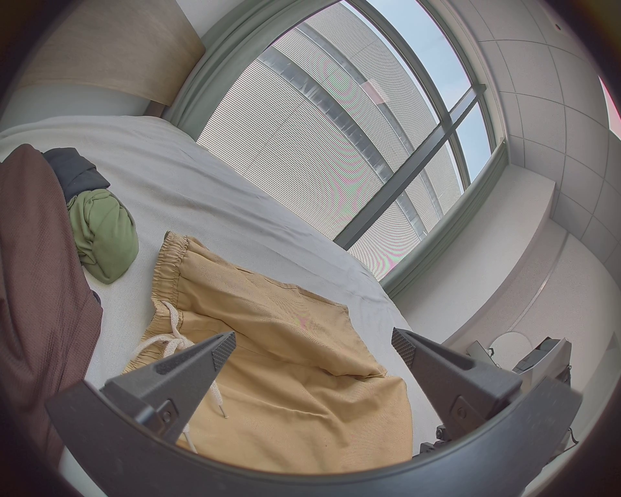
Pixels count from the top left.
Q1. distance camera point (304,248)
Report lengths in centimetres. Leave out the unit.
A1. 69.3

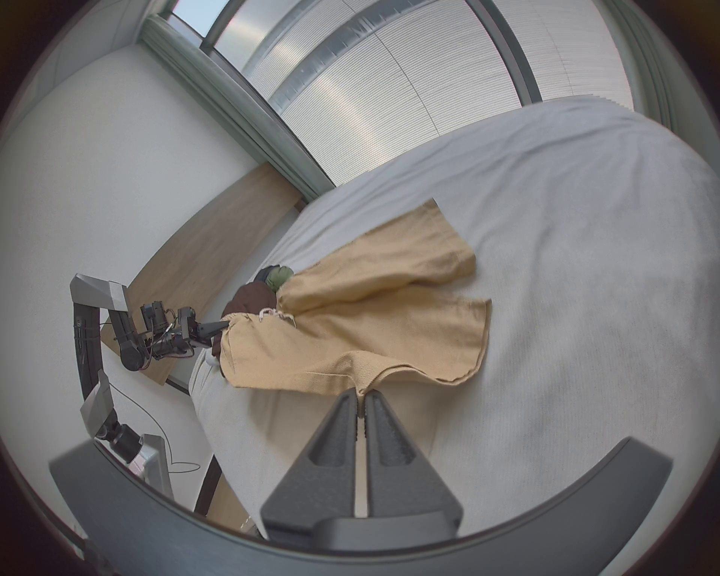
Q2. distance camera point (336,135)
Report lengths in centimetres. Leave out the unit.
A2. 107.3

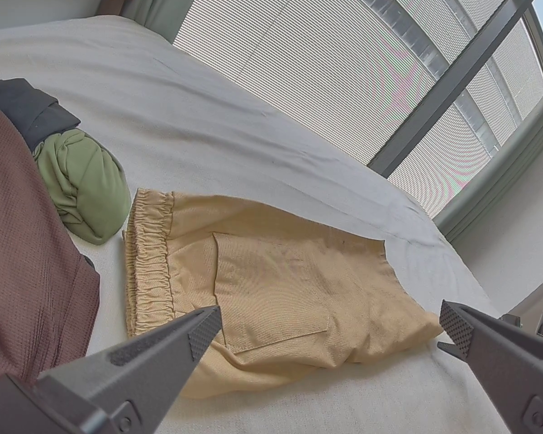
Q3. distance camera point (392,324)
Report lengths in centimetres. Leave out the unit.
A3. 29.0

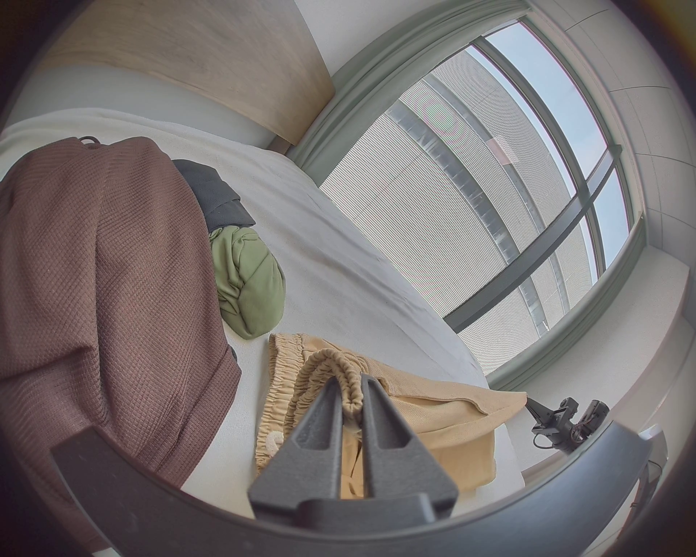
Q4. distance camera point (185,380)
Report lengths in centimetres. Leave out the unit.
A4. 9.0

